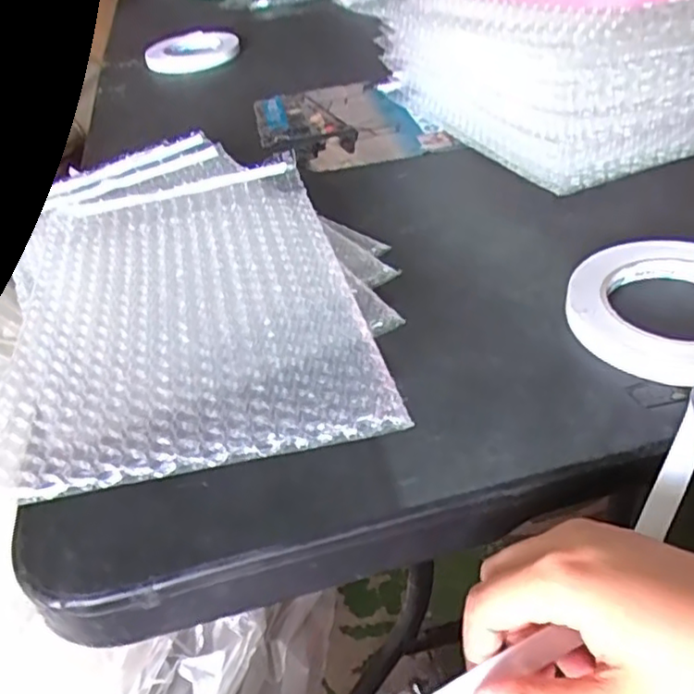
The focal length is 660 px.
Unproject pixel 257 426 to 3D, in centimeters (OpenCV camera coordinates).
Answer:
(-3.9, 3.5, 28.7)

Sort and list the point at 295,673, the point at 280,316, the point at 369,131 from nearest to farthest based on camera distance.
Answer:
the point at 280,316, the point at 369,131, the point at 295,673

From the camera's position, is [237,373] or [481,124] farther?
[481,124]

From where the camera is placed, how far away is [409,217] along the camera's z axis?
0.483 meters

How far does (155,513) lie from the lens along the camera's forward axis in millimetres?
300

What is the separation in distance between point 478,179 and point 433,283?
15.6 centimetres

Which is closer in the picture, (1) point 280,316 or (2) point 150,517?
(2) point 150,517

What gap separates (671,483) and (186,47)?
831mm

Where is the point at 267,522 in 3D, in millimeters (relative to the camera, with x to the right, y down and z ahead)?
(-35, 78, 292)

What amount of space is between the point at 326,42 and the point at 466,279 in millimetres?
596

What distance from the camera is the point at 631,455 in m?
0.306

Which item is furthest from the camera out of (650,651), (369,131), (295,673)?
(295,673)

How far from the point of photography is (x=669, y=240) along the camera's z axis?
0.408 metres

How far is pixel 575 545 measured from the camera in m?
0.246

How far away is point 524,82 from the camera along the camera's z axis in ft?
1.514

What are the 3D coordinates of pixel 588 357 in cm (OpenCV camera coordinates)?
(13.1, 0.6, 35.6)

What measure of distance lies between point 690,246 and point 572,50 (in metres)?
0.146

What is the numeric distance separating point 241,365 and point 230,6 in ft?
3.124

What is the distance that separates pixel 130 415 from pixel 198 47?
0.729 m

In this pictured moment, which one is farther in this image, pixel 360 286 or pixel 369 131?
pixel 369 131

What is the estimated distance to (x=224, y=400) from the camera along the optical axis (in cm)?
30.2

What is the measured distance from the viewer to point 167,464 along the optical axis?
0.879 ft

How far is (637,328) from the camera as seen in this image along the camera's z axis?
34.9cm
